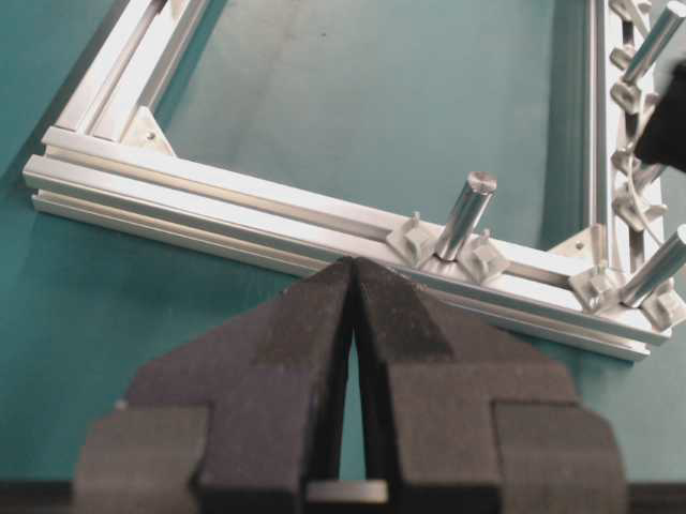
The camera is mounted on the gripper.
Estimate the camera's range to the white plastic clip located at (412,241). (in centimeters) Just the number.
31.3
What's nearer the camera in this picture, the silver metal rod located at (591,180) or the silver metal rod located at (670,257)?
silver metal rod located at (670,257)
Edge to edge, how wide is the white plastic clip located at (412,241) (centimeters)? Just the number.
1.8
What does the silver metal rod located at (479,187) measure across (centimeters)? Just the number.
1.2
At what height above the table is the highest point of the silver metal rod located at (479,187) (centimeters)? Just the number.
8.0
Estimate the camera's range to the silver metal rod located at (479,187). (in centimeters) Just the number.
27.4
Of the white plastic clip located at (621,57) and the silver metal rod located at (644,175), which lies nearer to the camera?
silver metal rod
